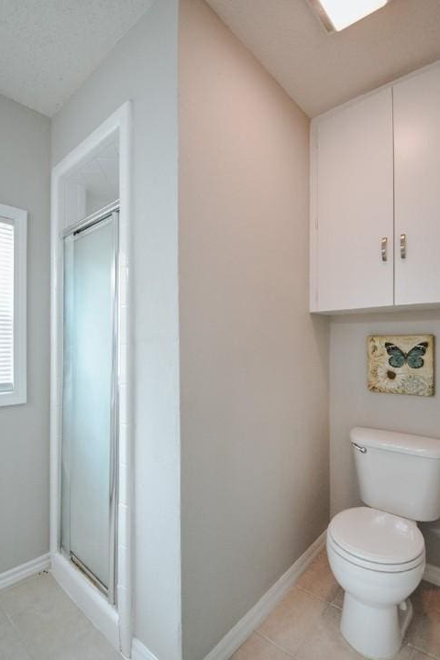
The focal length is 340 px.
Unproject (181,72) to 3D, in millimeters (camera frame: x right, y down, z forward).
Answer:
(-137, -924, 1230)

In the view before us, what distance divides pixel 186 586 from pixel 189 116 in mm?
1700

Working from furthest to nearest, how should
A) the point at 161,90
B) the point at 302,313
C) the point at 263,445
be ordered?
the point at 302,313 > the point at 263,445 > the point at 161,90

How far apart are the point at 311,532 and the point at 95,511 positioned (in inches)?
49.5

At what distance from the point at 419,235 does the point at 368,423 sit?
111cm

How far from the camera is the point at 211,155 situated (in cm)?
134

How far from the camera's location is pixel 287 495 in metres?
1.76

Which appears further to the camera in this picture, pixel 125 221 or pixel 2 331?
pixel 2 331

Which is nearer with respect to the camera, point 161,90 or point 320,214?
point 161,90

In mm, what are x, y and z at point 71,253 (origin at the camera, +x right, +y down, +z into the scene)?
(-813, -416, 1837)

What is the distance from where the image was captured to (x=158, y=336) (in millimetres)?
1260

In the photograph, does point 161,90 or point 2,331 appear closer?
point 161,90

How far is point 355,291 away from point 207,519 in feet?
4.42

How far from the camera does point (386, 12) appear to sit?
1.36m

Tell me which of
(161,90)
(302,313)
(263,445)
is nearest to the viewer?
(161,90)

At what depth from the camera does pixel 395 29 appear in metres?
1.44

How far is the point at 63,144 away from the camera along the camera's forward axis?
1.87 meters

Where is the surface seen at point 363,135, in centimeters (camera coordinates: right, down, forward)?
(76, -103, 181)

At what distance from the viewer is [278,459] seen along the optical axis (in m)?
1.69

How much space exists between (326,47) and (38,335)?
80.1 inches

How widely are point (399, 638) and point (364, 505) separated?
2.38 feet

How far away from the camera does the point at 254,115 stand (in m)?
1.58

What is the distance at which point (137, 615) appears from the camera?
4.37ft
